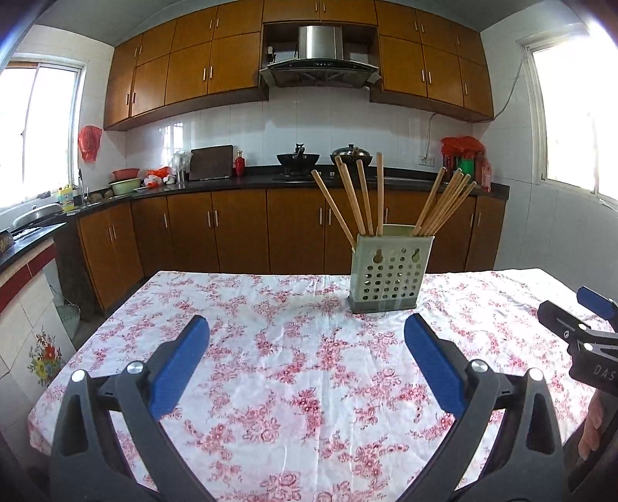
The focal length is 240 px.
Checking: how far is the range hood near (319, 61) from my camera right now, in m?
1.19

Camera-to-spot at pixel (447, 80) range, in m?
1.25

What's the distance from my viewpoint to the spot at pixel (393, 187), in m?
1.39

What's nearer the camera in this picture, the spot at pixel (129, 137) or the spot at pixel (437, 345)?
spot at pixel (437, 345)

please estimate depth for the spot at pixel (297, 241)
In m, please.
1.52

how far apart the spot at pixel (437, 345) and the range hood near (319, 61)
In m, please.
1.70

